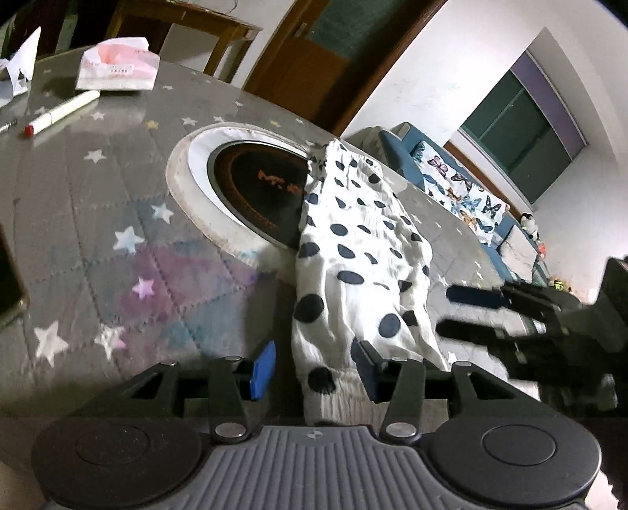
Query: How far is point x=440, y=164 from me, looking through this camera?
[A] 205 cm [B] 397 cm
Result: [A] 205 cm
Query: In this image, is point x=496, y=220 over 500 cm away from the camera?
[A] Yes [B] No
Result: [B] No
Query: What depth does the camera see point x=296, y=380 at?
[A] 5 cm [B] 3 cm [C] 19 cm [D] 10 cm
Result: [C] 19 cm
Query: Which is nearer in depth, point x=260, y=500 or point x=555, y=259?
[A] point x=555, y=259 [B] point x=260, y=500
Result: [B] point x=260, y=500
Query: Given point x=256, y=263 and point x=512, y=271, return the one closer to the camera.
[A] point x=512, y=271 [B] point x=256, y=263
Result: [B] point x=256, y=263
